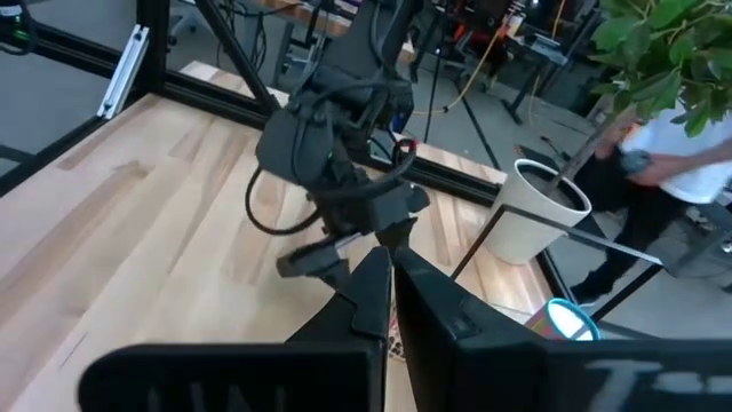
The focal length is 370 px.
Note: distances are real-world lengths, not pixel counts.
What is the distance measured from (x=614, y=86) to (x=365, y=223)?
0.363 m

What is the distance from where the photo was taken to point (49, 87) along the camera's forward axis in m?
0.558

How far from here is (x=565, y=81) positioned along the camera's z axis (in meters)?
4.218

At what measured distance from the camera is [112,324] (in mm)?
327

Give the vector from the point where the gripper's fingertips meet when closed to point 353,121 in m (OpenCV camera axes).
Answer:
(-0.019, -0.098, 0.259)

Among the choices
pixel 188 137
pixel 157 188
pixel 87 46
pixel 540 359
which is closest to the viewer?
pixel 540 359

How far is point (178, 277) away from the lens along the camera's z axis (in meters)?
0.385

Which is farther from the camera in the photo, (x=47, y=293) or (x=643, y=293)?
(x=643, y=293)

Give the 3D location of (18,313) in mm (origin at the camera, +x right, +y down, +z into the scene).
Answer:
(-286, 92, 307)

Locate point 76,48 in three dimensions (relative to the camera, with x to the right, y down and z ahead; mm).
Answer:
(-509, -273, 655)

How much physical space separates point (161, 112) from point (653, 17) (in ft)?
2.245

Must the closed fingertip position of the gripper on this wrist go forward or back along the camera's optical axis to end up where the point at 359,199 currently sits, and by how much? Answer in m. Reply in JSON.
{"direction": "forward", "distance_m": 0.247}

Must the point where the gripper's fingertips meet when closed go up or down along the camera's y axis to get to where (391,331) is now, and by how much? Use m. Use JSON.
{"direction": "down", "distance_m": 0.127}

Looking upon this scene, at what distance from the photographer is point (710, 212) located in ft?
8.520

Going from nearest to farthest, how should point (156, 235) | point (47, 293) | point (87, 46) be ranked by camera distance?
point (47, 293) < point (156, 235) < point (87, 46)

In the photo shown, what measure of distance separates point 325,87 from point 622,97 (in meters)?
0.361

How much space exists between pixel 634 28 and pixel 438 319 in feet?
1.691

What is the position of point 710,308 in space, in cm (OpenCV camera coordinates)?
(238.7, 72.5, 252.5)

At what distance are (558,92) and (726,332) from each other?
2.861 metres

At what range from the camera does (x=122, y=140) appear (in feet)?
1.692

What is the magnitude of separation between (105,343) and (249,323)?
12.1cm

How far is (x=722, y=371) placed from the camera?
1.36 inches

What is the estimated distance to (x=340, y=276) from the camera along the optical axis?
36.9 centimetres

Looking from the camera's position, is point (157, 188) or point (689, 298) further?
point (689, 298)

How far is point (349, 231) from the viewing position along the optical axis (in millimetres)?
379

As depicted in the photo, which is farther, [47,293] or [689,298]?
[689,298]

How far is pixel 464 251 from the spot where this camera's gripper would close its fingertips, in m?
0.520
